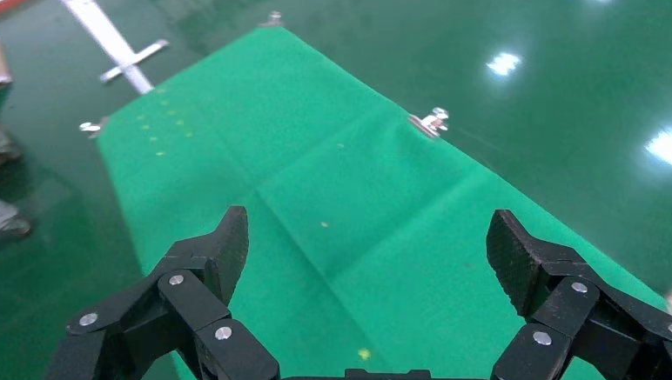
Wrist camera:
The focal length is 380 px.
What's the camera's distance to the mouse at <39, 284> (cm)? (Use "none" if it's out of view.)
none
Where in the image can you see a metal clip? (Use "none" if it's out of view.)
<432, 122>
